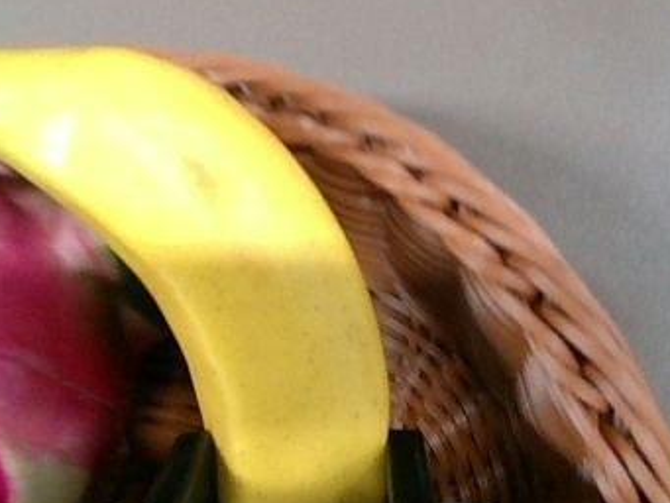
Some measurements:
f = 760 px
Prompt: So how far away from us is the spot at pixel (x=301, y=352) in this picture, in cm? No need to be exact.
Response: Around 15cm

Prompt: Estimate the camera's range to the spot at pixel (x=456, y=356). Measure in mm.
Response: Around 200mm

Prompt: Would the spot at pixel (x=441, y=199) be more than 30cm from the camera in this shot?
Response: No

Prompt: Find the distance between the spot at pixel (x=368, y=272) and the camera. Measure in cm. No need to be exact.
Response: Around 20cm

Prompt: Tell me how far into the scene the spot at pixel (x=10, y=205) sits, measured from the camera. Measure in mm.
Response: Around 166mm

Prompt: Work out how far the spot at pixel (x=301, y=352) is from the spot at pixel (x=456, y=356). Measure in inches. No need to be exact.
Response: Around 3in

